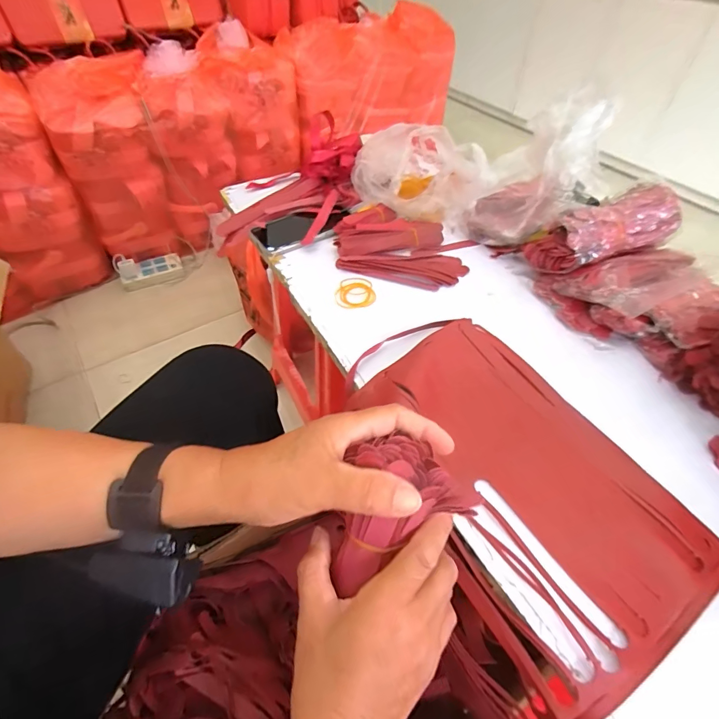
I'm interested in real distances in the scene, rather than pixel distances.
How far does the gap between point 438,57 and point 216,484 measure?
1.657 metres

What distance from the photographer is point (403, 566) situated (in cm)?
26.6

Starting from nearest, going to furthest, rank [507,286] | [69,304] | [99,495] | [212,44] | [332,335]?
[99,495] < [332,335] < [507,286] < [212,44] < [69,304]

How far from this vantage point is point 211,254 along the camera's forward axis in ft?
4.681

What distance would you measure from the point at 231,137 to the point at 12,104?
0.513m

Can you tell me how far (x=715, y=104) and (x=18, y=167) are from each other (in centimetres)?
218.4

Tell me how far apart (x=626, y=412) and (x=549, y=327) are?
0.438 feet

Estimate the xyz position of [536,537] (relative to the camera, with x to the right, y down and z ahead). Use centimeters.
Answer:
(15.3, 15.4, 35.7)

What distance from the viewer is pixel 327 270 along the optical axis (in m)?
0.594

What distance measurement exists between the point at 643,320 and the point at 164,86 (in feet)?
3.996

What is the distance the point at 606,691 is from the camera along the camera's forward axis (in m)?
0.283

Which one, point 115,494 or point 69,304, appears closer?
point 115,494

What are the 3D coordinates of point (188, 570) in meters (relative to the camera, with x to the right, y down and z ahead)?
(-0.117, 0.145, 0.284)

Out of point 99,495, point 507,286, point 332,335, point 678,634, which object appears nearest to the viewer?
point 99,495

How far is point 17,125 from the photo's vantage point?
36.32 inches

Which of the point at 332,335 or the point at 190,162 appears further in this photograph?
the point at 190,162

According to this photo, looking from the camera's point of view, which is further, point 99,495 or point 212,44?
point 212,44

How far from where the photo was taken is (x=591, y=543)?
13.93 inches

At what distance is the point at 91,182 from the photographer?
1080mm

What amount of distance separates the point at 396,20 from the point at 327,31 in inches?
11.60

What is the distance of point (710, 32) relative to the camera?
1.404m

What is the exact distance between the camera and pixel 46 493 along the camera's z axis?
26.6cm

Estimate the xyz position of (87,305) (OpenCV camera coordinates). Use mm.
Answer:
(-812, -160, 1235)
